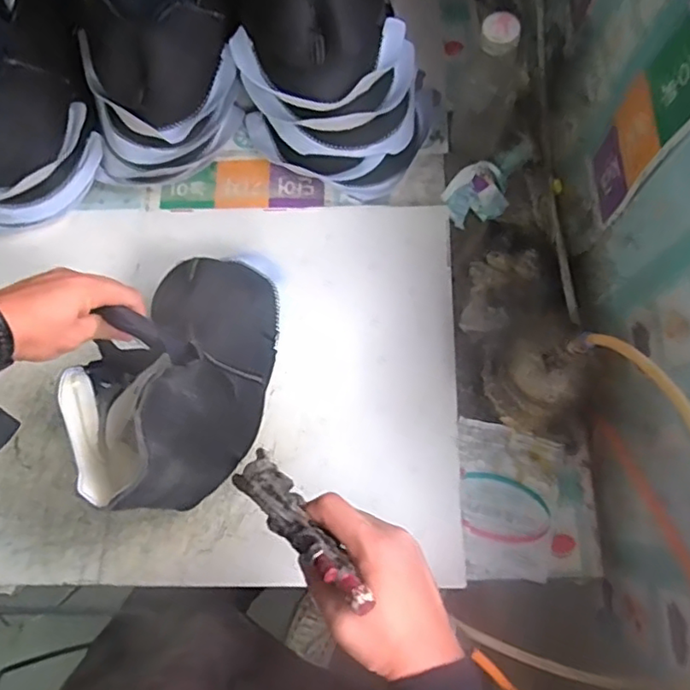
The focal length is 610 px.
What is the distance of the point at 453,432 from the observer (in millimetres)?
712

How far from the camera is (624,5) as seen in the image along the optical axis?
2.067 feet

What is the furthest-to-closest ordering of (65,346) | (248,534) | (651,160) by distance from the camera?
(248,534)
(651,160)
(65,346)

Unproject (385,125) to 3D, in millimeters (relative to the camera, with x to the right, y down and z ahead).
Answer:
(51, -274, 763)

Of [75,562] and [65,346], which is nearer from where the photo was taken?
[65,346]

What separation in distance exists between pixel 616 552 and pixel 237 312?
1.629ft

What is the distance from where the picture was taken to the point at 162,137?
0.777 metres

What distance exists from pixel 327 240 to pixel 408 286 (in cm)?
12.1

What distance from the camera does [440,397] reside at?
72.5cm

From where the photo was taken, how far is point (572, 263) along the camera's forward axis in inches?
29.96

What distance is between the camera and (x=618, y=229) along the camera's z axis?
660 millimetres

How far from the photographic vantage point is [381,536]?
0.425m

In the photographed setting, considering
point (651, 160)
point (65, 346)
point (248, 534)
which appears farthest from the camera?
point (248, 534)

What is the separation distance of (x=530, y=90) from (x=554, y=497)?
0.563 meters

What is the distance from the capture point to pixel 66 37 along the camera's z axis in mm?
796

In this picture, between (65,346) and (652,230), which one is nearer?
(65,346)

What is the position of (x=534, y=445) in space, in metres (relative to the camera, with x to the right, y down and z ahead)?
(0.214, 0.114, 0.692)

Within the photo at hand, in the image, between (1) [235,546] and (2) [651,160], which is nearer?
(2) [651,160]

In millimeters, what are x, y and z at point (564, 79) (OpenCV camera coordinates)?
(287, -348, 801)

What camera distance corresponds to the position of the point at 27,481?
709mm

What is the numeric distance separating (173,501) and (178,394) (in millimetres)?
122

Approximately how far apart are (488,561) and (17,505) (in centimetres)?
54.0

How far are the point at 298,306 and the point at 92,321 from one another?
0.276 metres
